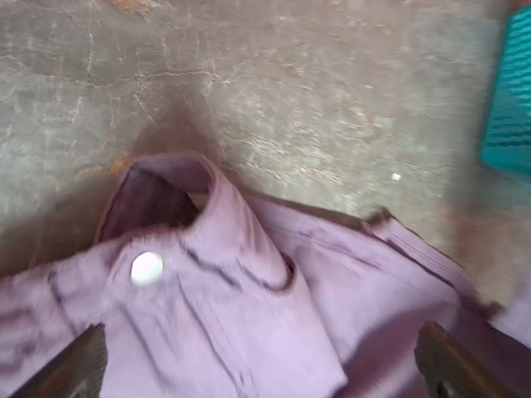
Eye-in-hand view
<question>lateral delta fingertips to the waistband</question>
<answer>Should be 71 mm to the left.</answer>
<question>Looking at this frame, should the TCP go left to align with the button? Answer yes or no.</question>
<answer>yes</answer>
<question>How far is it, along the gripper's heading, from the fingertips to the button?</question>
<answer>About 60 mm, forward only.</answer>
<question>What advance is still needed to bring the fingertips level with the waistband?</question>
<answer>Approximately 116 mm.</answer>
